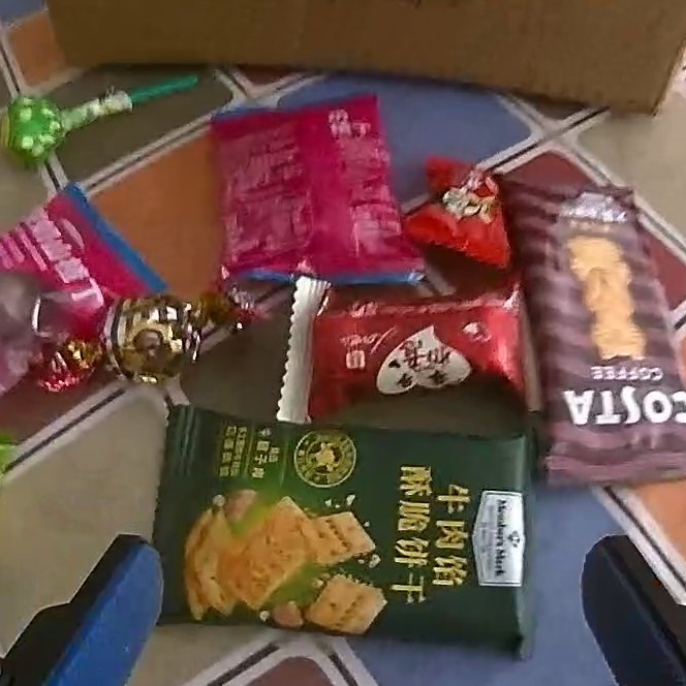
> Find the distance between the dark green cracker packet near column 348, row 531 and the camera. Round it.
Approx. 13 centimetres.
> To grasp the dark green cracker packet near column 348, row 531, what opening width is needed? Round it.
Approx. 5 centimetres.
